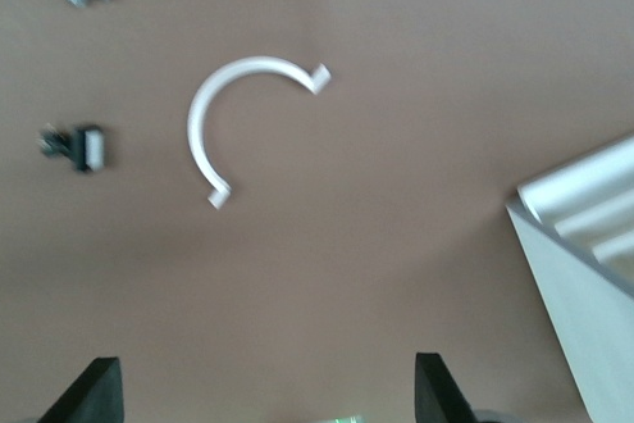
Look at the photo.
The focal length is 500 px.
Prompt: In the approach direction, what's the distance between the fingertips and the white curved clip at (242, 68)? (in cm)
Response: ~39.4 centimeters

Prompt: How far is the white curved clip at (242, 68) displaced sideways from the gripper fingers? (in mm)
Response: 56 millimeters to the left

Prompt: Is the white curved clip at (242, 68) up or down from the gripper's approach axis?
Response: up

